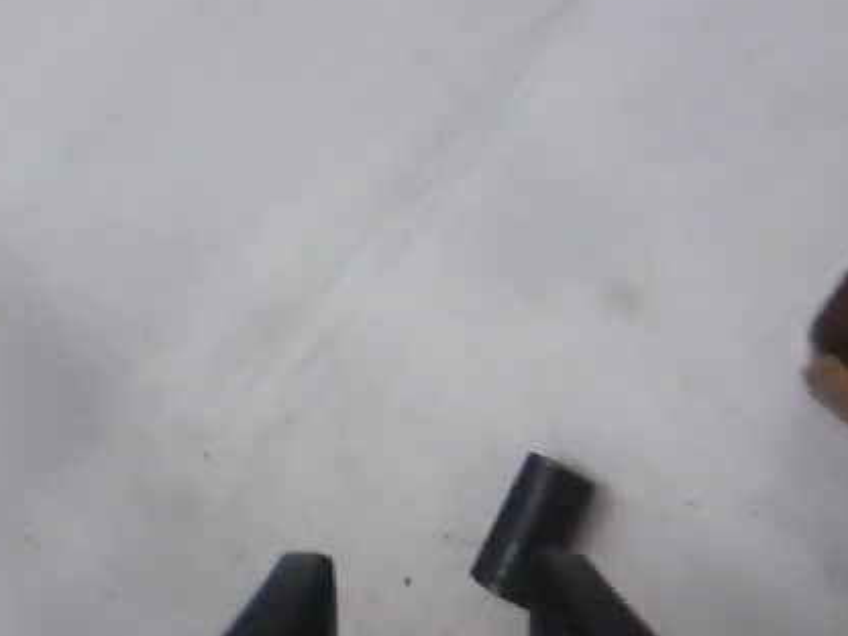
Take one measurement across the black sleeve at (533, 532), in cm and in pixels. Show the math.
Real size ≈ 3.4 cm
Opposite edges: (501, 598), (566, 465)
Apparent size = √((566 - 501)² + (598 - 465)²) = 148 px
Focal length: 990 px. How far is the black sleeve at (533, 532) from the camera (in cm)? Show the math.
Depth = focal length · real size / apparent size = 990 · 3.4 / 148 = 22.7 cm
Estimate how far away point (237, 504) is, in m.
0.272
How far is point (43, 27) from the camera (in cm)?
32.6
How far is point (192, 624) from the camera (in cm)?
27.0
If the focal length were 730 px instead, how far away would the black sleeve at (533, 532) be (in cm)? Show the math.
Depth = focal length · real size / apparent size = 730 · 3.4 / 148 = 16.8 cm
